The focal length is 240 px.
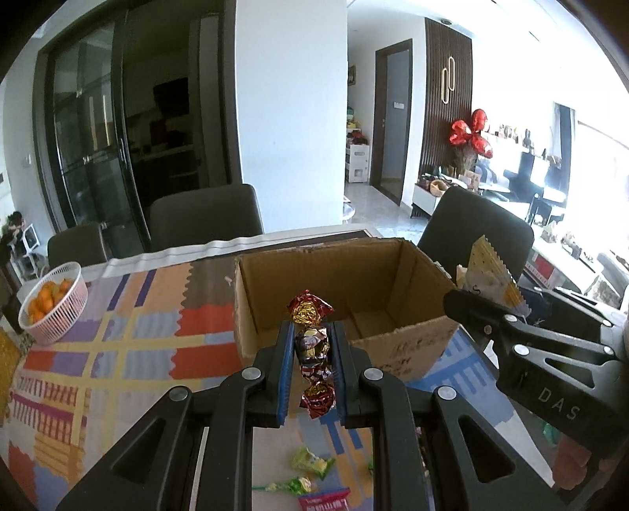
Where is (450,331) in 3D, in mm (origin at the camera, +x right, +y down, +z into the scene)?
(149, 69, 223)

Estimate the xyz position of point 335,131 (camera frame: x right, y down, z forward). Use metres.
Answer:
(0.137, -0.769, 1.205)

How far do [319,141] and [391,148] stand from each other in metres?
2.410

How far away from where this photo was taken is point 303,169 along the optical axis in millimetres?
1304

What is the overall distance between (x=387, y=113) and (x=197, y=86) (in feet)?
9.038

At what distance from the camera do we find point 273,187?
1.323m

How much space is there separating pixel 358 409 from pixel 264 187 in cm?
137.1

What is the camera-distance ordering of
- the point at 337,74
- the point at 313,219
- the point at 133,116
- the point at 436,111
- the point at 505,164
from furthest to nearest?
the point at 505,164 > the point at 133,116 > the point at 436,111 > the point at 313,219 > the point at 337,74

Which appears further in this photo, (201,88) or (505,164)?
(505,164)

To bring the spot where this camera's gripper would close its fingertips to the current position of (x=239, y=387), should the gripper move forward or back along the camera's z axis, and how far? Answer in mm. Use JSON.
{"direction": "back", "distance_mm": 63}

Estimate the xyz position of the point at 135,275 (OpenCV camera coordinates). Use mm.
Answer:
(-451, 20, 502)

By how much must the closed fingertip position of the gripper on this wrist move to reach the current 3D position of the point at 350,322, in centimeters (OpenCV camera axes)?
(6.3, 5.6, 25.3)

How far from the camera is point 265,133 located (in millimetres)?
1129

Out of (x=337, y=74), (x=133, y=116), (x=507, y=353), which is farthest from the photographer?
(x=133, y=116)

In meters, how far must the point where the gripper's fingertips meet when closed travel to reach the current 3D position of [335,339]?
0.029

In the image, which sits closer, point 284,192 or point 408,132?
point 284,192

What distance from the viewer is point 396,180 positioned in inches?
128.05

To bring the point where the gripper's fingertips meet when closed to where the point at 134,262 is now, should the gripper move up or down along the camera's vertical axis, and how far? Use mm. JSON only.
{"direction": "up", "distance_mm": 48}

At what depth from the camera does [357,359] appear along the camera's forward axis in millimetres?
89

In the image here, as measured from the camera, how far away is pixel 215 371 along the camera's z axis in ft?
1.034

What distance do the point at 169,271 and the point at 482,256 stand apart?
0.598 m

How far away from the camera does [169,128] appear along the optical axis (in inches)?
99.32

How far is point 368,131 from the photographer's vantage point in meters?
3.114

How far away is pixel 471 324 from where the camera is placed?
10.6 centimetres

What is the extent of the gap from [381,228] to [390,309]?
2.039m

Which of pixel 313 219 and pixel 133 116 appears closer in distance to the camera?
pixel 313 219

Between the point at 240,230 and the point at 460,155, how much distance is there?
2527mm
